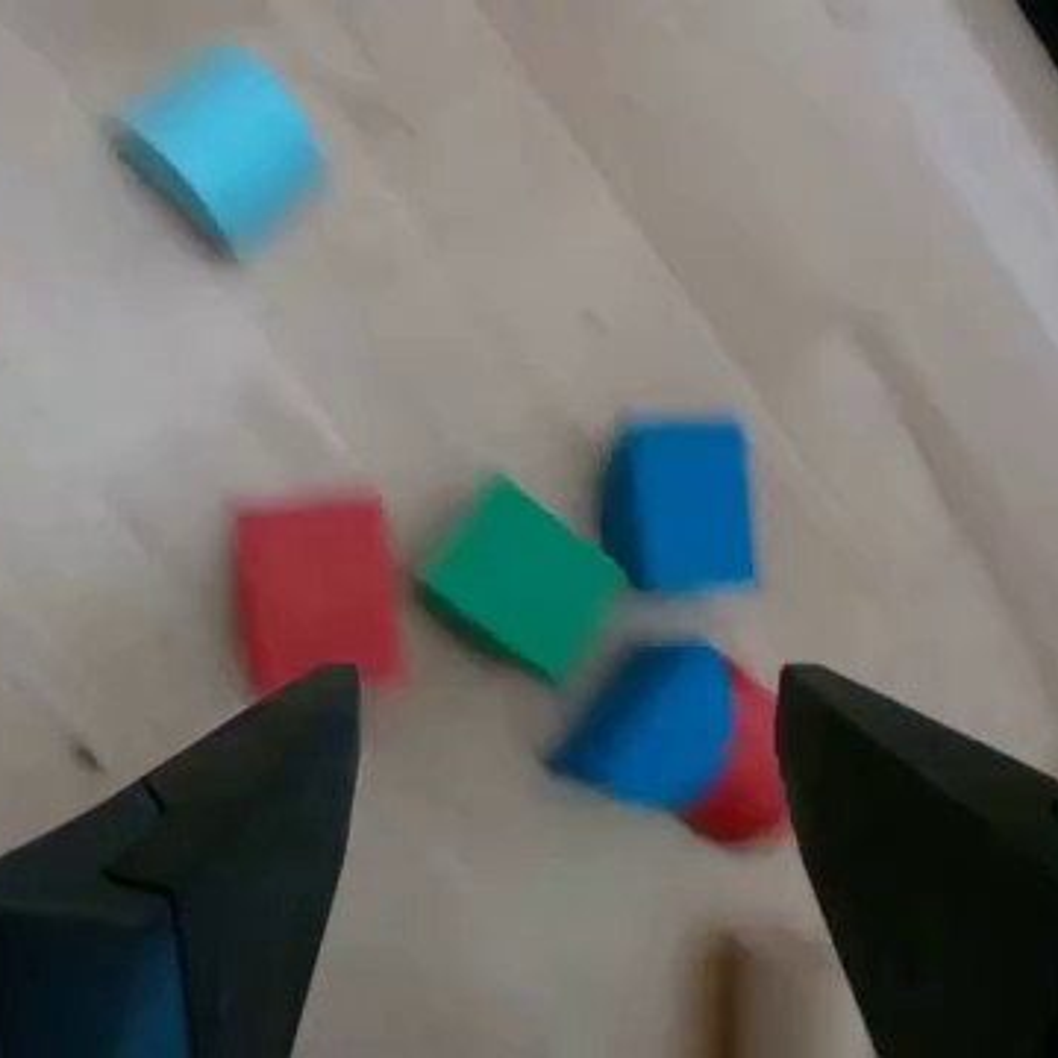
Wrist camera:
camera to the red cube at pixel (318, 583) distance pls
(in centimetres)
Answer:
About 18.5 cm.
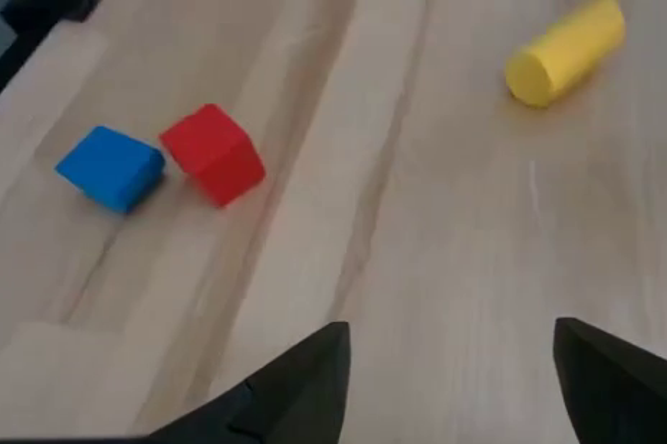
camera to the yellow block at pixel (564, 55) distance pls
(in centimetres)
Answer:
About 22.6 cm.
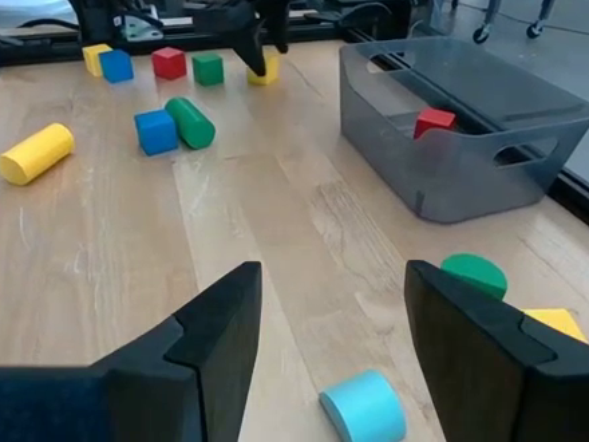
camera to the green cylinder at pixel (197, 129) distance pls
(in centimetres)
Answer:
About 40.5 cm.
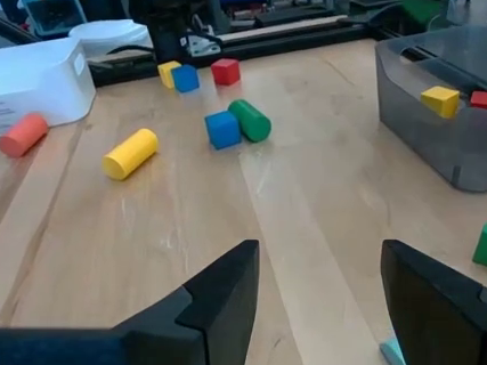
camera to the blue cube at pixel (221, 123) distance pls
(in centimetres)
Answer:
About 40.6 cm.
